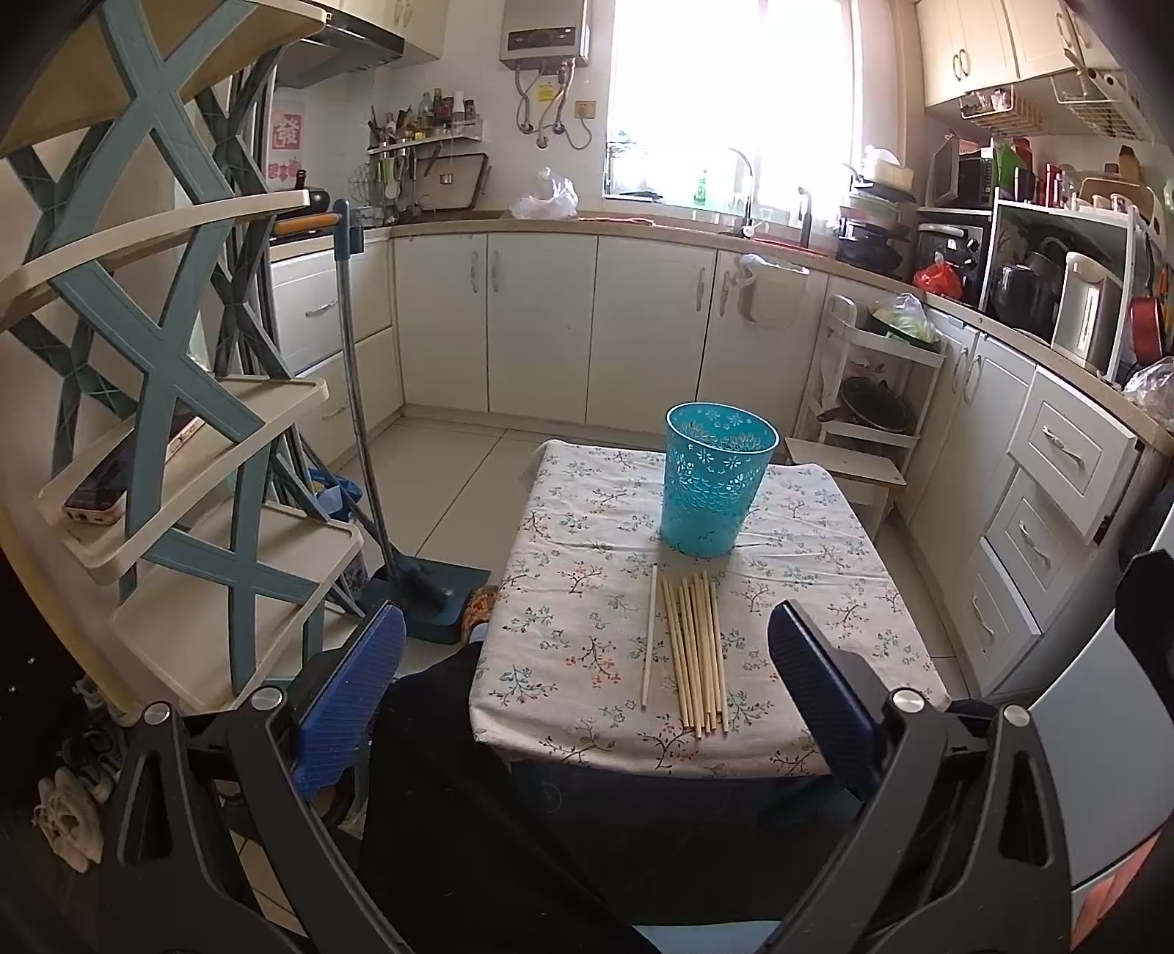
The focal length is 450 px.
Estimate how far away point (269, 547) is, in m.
0.392
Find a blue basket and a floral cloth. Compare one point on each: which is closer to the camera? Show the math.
Blue basket: pixel (695, 508), depth ≈ 50.8 cm
Floral cloth: pixel (556, 684), depth ≈ 37.8 cm
Comparison: 37.8 < 50.8
Closer to the camera: floral cloth
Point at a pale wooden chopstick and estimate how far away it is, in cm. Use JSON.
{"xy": [654, 564], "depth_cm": 53.3}
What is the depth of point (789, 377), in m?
1.380
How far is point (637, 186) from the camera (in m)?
1.625
